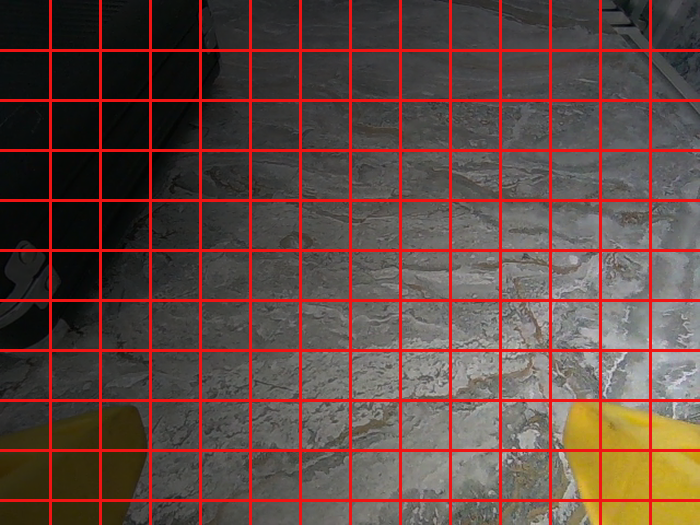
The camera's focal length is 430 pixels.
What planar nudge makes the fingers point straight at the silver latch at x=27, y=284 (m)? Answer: left 0.104 m, up 0.008 m
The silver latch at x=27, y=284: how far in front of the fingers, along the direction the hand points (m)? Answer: approximately 0.050 m
